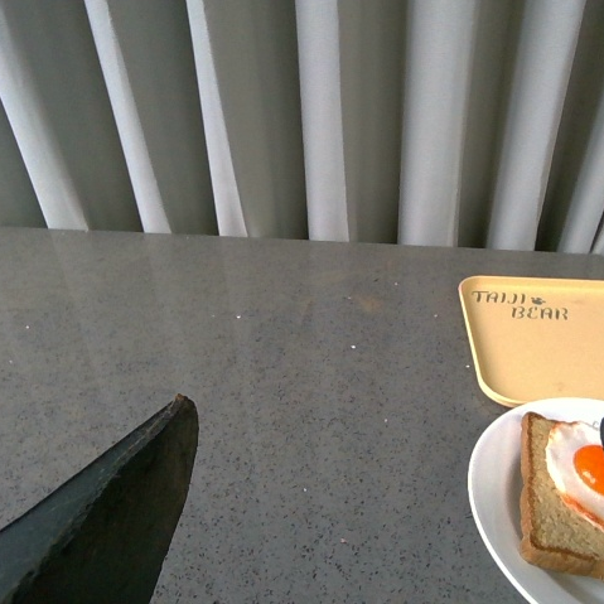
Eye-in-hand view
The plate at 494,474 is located 28.2 cm from the end effector's fingertips.
